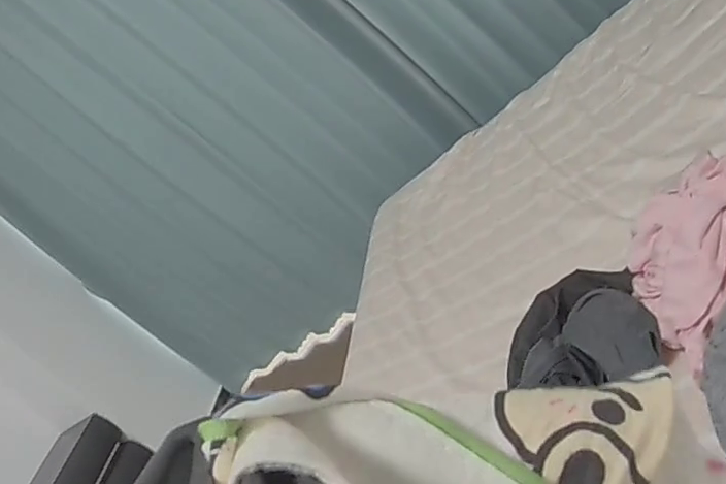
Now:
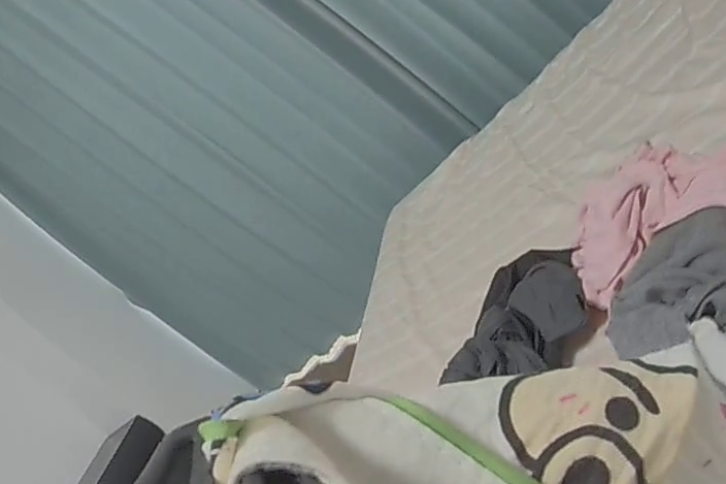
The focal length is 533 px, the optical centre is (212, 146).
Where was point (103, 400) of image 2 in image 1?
[59, 399]
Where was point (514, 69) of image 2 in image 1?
[520, 62]
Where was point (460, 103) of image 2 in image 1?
[461, 96]
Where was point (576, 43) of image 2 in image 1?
[600, 37]
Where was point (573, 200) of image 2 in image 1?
[618, 213]
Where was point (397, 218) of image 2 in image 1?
[389, 216]
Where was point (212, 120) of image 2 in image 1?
[187, 100]
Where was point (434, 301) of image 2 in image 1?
[445, 318]
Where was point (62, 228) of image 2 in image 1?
[17, 211]
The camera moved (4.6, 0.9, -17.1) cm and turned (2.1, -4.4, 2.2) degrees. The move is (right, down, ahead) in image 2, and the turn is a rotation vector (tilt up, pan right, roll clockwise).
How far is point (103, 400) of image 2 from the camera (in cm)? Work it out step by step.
Match in image 1: (59, 399)
Lens distortion: too large to triangulate
Depth ≈ 221.5 cm
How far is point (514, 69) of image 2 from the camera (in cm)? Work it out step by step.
Match in image 1: (520, 62)
Lens distortion: too large to triangulate
Depth ≈ 148.6 cm
